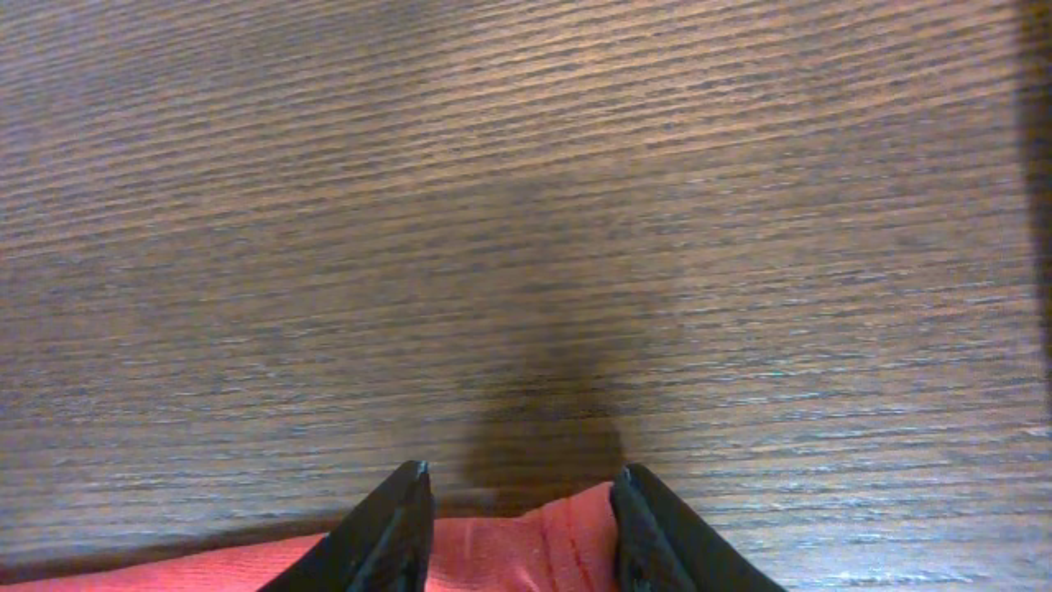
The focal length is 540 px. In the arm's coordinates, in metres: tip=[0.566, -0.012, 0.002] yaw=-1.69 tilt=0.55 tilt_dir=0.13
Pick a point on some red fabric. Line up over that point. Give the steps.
Red fabric: pixel (543, 551)
Where the gripper would land: (527, 478)
Error right in the image ≈ 0.003 m
Error up in the image ≈ -0.012 m
Image right, in the arm's axes = (cos(yaw), sin(yaw)) = (cos(-1.69), sin(-1.69)) = (-0.119, -0.993)
Image up, in the arm's axes = (-sin(yaw), cos(yaw)) = (0.993, -0.119)
Move = error right × image right + error up × image up = 0.003 × (-0.119, -0.993) + (-0.012) × (0.993, -0.119) = (-0.012, -0.002) m
Goal = tip + move = (0.566, -0.012) + (-0.012, -0.002) = (0.554, -0.014) m
Length of the move = √((-0.012)² + (-0.002)²) = 0.012 m
Lined up before moving (within 0.02 m)? 0.012 < 0.02, so yes
